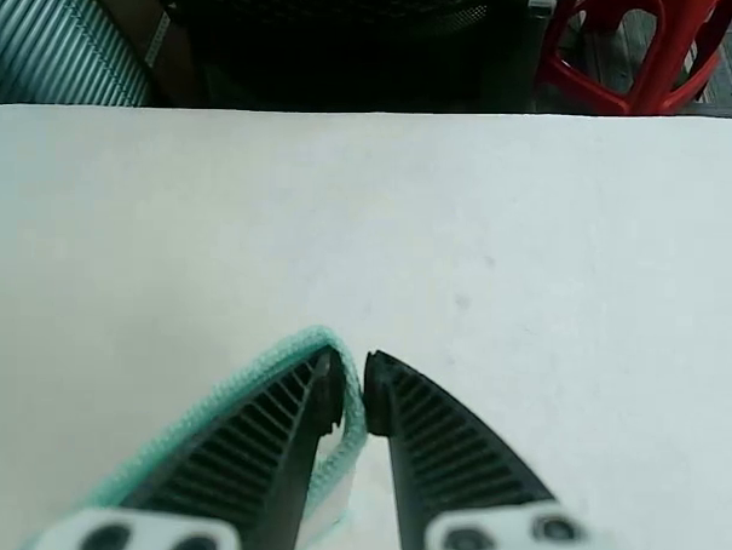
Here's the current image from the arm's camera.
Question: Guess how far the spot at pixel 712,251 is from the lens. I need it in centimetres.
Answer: Approx. 35.1cm

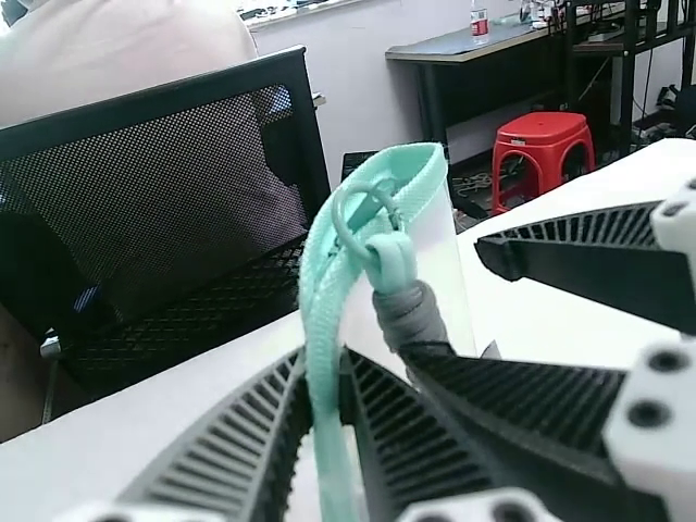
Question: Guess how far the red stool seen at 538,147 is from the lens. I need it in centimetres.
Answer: Approx. 179.7cm

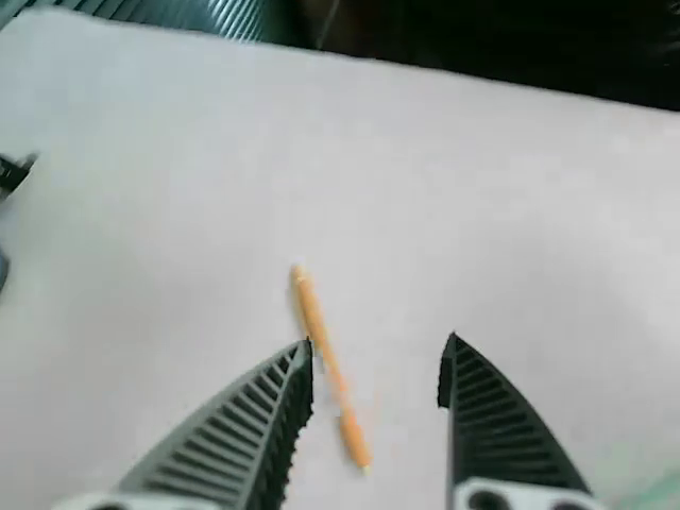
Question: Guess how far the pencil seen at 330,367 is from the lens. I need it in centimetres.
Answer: Approx. 31.9cm

